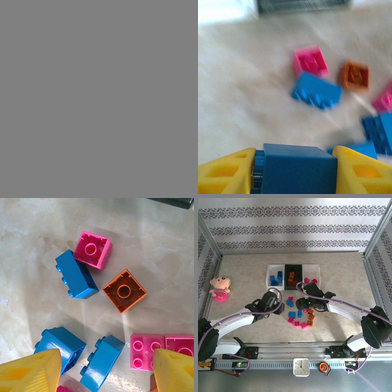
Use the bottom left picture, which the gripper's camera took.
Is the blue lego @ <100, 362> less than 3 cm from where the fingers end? no
